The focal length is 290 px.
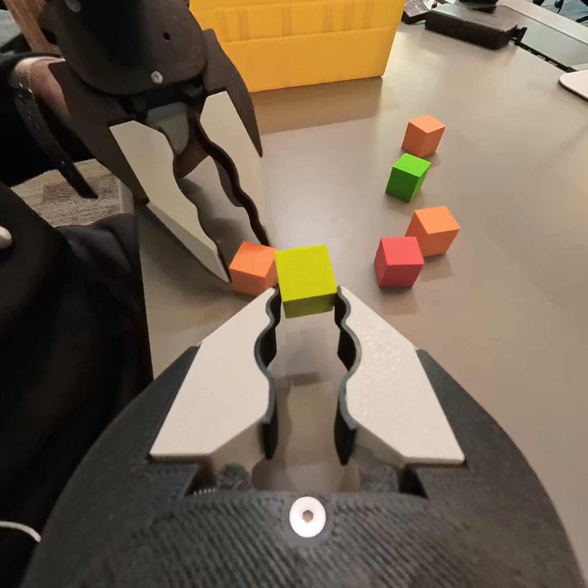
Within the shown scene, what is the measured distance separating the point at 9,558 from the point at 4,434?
0.066 metres

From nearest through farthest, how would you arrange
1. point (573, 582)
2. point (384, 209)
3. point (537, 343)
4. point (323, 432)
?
point (573, 582) → point (323, 432) → point (537, 343) → point (384, 209)

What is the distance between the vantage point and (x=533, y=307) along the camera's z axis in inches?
7.73

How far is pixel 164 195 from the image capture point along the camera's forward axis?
17.9 centimetres

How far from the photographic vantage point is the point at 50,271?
0.220m

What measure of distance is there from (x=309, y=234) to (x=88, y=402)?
0.649ft

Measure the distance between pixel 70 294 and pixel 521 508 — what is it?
0.902 feet

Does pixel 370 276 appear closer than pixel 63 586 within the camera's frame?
No

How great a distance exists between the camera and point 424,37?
48.8cm

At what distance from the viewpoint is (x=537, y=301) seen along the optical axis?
0.199m

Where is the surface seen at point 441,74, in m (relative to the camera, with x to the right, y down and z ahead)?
(0.203, -0.295, 0.411)

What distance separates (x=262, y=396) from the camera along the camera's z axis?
2.97 inches

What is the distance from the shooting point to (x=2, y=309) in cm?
17.9

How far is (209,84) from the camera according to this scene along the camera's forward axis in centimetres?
18.6

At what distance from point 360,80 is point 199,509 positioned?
48.7 cm

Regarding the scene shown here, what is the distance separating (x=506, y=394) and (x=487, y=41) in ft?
1.830

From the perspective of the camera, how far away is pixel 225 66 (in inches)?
7.43

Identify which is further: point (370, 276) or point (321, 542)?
point (370, 276)

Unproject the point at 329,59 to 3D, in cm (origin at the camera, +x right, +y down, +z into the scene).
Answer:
(4.5, -27.9, 37.2)

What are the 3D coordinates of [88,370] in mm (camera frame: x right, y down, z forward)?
(-140, 54, 206)

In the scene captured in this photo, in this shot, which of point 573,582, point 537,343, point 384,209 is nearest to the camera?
point 573,582
